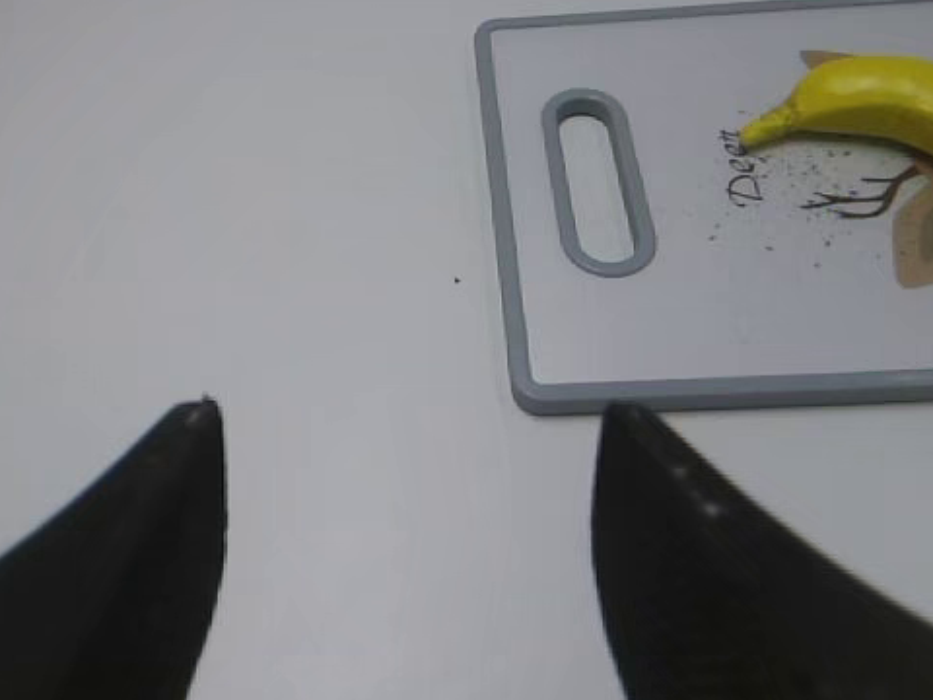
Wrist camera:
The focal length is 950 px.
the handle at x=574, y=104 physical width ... 4 cm
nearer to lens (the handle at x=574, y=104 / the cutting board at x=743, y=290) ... the cutting board
